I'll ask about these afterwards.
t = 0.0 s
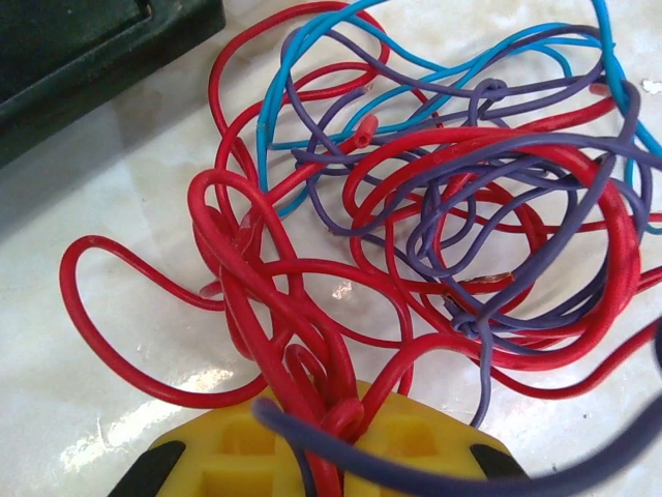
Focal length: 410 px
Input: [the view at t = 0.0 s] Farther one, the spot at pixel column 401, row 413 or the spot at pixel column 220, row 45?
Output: The spot at pixel column 220, row 45.
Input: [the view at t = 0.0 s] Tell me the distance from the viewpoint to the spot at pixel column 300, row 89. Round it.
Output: 5 in.
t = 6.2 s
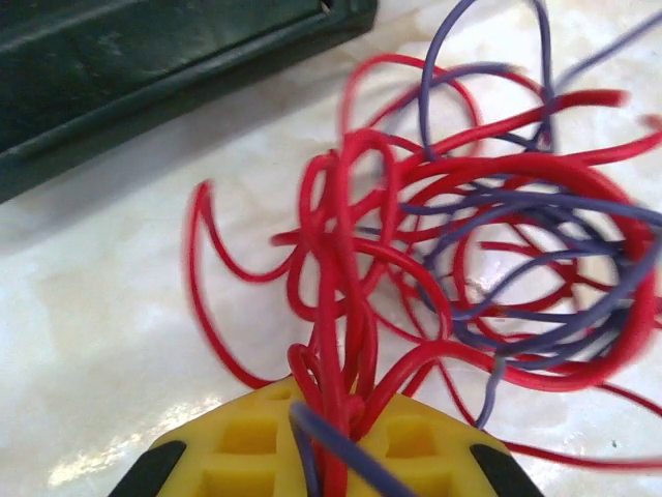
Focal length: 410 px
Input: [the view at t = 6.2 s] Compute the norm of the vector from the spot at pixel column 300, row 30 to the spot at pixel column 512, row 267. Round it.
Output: 4 in.
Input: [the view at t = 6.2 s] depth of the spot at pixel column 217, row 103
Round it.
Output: 5 in.
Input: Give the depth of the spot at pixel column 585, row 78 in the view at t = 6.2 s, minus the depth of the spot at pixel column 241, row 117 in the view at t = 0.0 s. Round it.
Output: 2 in.
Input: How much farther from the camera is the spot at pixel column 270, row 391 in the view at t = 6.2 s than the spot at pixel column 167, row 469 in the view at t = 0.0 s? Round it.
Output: 1 in.
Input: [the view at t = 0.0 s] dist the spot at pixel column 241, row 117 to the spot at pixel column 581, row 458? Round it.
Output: 5 in.
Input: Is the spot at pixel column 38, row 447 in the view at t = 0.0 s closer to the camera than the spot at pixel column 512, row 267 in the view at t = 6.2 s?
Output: Yes.
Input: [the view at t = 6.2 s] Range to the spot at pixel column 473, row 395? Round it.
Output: 5 in.
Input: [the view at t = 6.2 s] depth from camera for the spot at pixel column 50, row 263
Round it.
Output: 4 in.
